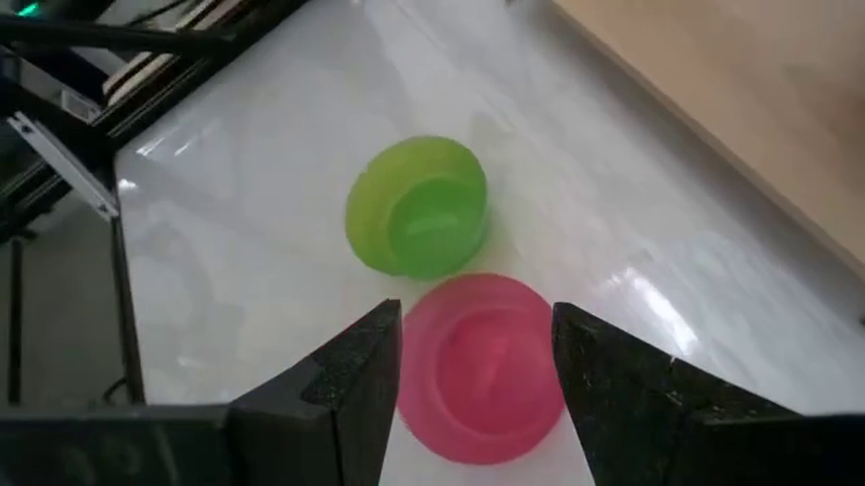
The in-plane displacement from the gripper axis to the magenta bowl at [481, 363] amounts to 0.023 m right and 0.138 m down.
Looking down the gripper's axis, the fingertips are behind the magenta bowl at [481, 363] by 0.174 m.
